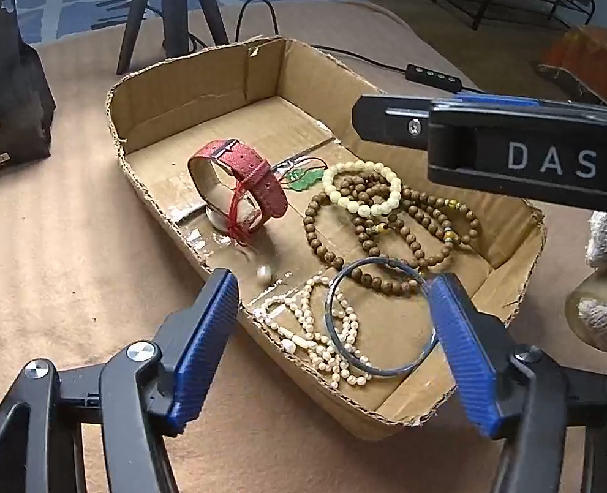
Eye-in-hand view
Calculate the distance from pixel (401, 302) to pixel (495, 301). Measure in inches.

2.2 in

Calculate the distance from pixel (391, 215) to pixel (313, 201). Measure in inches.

2.1 in

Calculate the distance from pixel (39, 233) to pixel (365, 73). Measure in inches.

13.6 in

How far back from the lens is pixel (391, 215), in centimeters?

24.6 cm

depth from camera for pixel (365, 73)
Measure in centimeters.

37.3 cm

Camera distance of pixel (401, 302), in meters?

0.218 m

